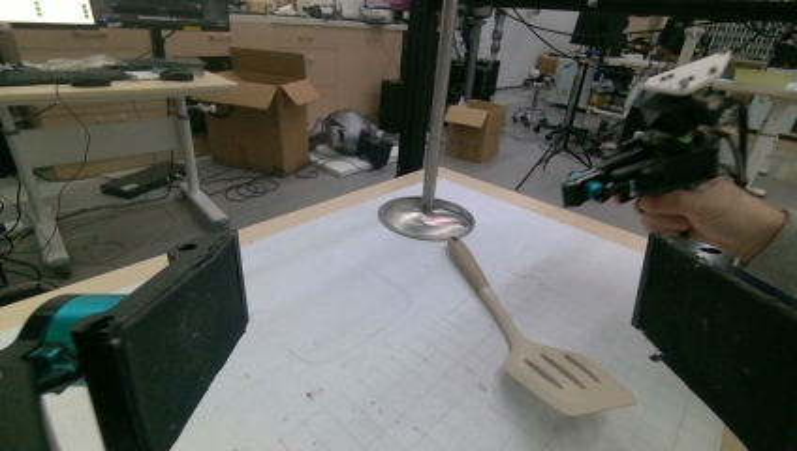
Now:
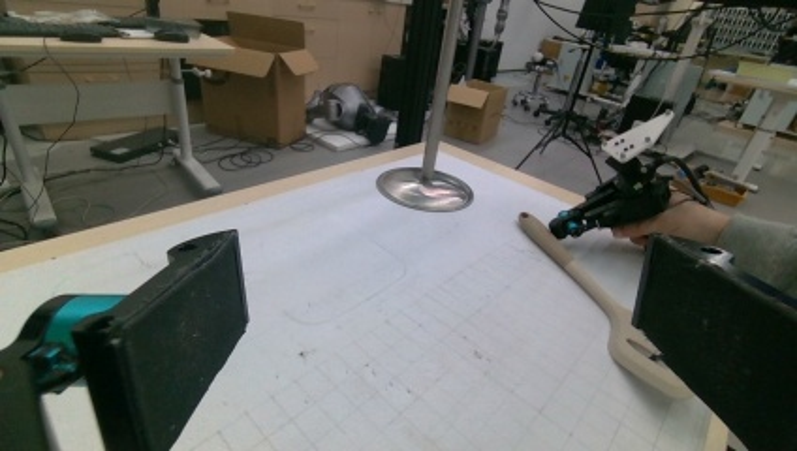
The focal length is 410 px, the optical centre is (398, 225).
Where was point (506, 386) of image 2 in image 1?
[512, 419]
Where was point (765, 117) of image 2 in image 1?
[767, 121]
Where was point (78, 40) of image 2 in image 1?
[88, 85]
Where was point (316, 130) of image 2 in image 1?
[320, 157]
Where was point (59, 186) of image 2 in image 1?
[71, 225]
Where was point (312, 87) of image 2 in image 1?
[314, 115]
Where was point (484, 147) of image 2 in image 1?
[486, 165]
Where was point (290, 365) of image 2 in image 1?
[298, 407]
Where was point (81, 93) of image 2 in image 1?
[91, 133]
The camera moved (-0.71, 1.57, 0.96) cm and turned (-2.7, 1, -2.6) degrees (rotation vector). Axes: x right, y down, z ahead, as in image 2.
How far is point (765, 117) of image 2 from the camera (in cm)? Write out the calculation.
Same point in image 1: (767, 121)
Lens distortion: small
With the camera's turn undone = (767, 121) rotated by (2.7, -1, 2.6) degrees = (763, 119)
Parallax in x = 763 − 765 = -2 px, too small to triangulate
Estimated depth ≈ 289.9 cm
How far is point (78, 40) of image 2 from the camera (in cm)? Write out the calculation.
Same point in image 1: (88, 85)
Lens distortion: small
With the camera's turn undone = (88, 85) rotated by (2.7, -1, 2.6) degrees = (78, 46)
Parallax in y = 46 − 40 = 6 px, too small to triangulate
Estimated depth ≈ 125.2 cm
